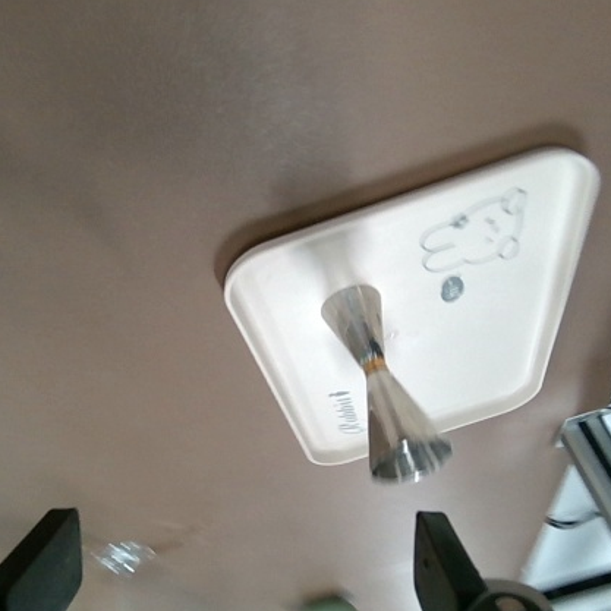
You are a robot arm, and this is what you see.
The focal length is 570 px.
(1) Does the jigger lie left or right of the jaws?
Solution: right
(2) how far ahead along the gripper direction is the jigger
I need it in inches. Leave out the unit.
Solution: 6.2
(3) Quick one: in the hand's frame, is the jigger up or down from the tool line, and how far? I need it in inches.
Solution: up by 0.3
